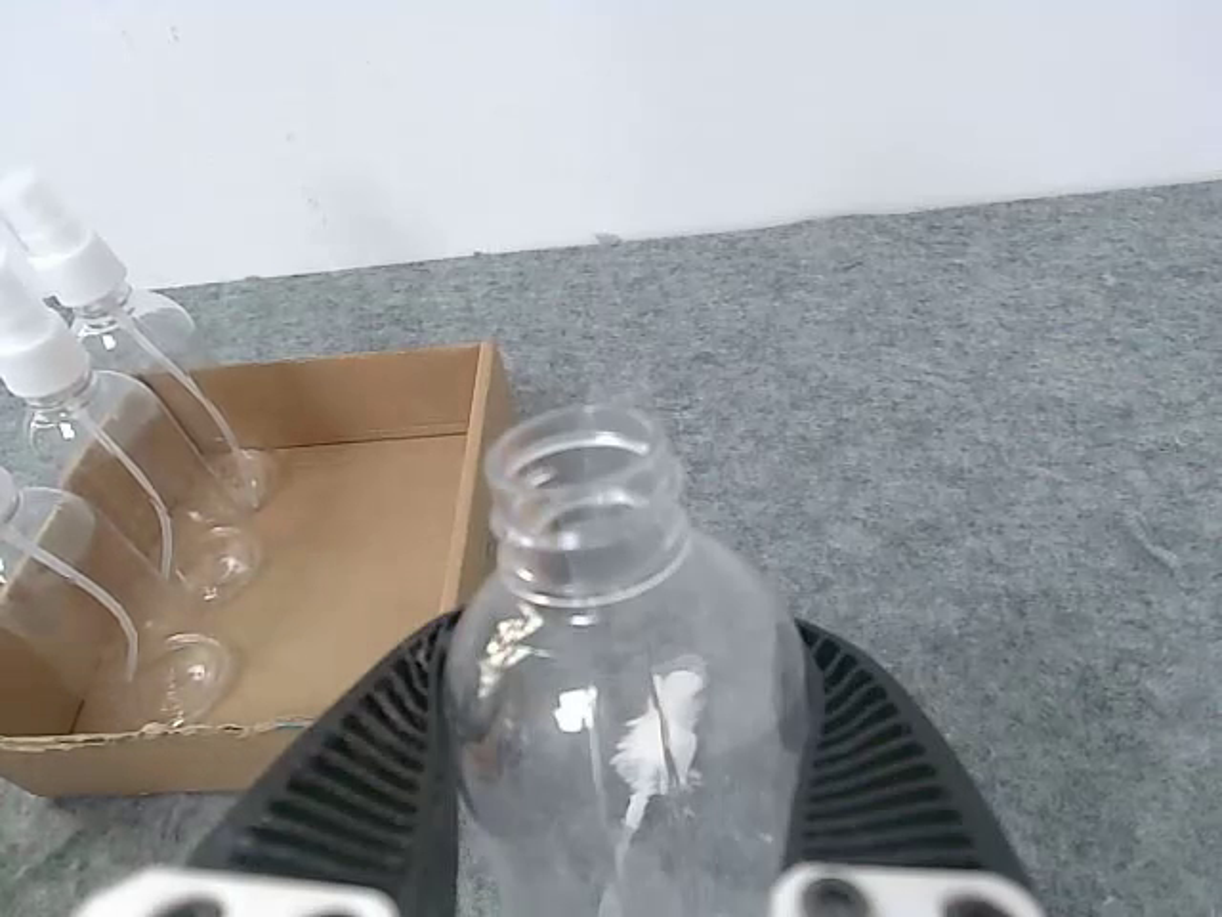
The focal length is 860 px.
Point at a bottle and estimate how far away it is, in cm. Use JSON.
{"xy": [625, 667], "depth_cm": 10.1}
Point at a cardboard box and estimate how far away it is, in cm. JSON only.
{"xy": [371, 526], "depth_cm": 34.8}
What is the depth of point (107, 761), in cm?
25.9
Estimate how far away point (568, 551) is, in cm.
10.1
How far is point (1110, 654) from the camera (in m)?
0.286
